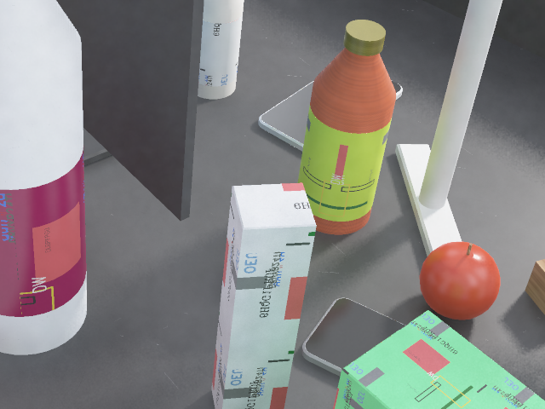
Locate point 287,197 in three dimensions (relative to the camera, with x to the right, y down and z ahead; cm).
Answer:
(0.9, -0.4, 60.2)

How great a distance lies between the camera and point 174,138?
2.324ft

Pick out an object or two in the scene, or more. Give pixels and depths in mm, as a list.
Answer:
- bottle (347, 131): 795 mm
- box (261, 294): 617 mm

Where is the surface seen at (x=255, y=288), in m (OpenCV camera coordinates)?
(-0.010, 0.050, 0.612)

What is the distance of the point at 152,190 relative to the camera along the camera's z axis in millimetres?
764

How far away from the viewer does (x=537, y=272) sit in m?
0.817

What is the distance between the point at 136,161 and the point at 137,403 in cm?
17.7

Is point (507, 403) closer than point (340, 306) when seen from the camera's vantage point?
Yes

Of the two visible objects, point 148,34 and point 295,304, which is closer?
point 295,304

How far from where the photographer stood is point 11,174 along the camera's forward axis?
0.626m

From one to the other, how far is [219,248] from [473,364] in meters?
0.326

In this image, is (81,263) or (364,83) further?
(364,83)

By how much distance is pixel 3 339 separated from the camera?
725 mm

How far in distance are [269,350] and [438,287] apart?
178 millimetres

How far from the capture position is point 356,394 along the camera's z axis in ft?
1.778

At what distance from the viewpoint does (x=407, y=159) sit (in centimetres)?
93.3

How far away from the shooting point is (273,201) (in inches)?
23.56

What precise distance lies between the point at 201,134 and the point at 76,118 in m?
0.318
